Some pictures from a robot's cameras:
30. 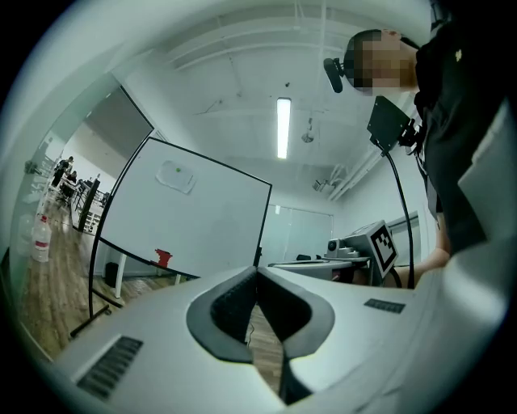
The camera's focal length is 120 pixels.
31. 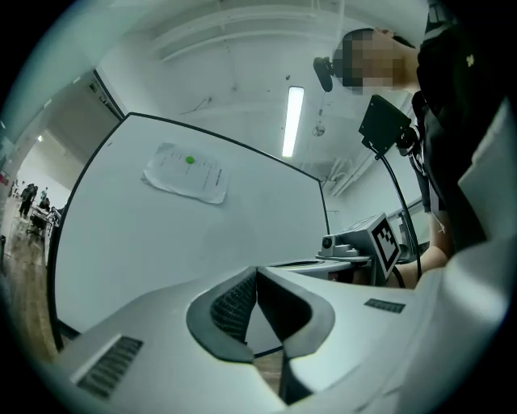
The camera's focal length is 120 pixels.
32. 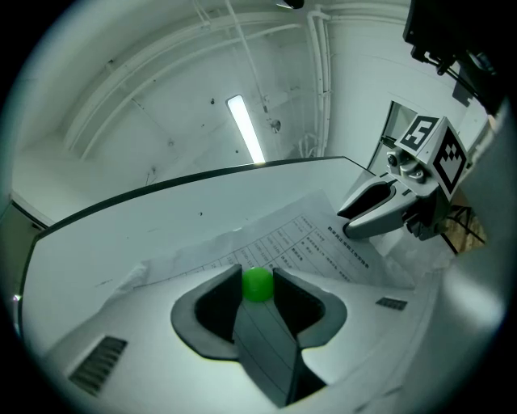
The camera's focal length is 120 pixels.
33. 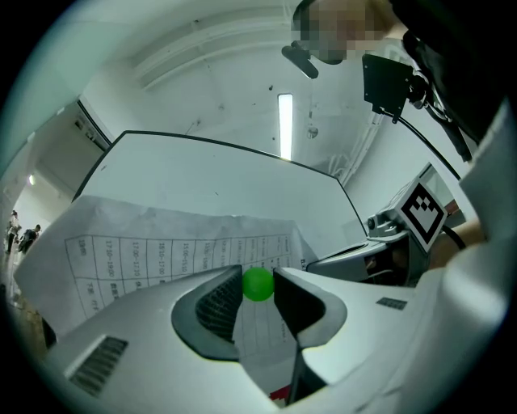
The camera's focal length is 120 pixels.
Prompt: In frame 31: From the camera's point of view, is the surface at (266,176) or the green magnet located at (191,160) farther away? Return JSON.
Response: {"estimate": "surface at (266,176)"}

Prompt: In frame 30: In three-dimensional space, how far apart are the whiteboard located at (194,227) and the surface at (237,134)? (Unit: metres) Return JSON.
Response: {"estimate_m": 2.84}

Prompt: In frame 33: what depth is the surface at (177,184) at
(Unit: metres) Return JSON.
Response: {"estimate_m": 0.28}

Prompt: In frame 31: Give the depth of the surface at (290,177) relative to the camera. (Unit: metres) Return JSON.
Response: {"estimate_m": 0.64}

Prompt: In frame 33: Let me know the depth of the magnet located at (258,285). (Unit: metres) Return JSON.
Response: {"estimate_m": 0.10}

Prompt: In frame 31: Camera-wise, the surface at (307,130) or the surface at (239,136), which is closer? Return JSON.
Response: {"estimate": "surface at (307,130)"}

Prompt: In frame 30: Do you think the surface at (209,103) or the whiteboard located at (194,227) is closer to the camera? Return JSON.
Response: {"estimate": "whiteboard located at (194,227)"}

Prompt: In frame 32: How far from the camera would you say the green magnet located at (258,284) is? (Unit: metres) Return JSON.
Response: {"estimate_m": 0.10}

